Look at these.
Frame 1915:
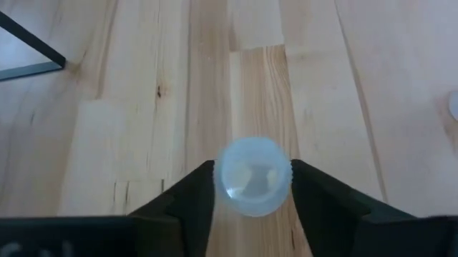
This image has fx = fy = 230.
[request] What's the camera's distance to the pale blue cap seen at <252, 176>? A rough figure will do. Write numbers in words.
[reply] Nine centimetres
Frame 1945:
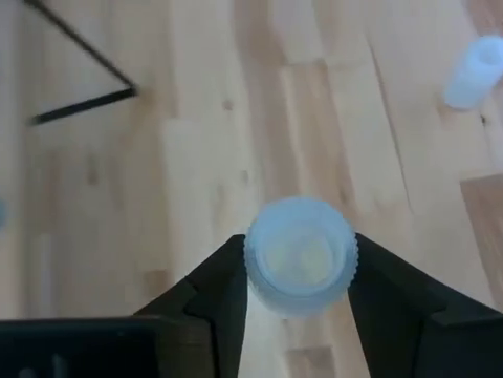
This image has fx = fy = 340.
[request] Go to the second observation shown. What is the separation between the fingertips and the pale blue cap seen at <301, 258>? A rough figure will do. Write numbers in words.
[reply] Two centimetres
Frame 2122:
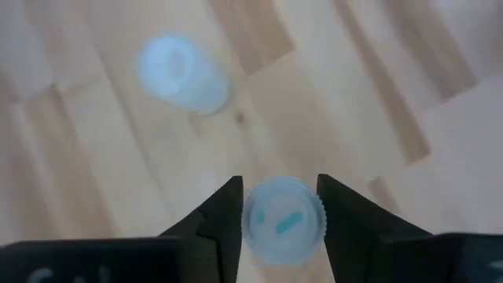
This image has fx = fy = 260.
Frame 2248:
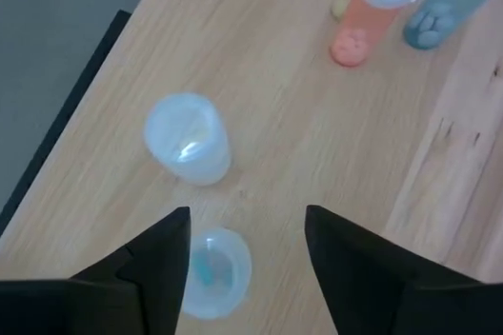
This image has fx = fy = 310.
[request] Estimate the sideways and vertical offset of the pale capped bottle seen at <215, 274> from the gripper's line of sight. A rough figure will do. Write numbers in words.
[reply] Left: one centimetre, down: six centimetres
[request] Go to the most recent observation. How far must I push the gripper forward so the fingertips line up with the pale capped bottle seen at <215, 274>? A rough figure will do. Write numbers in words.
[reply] Four centimetres
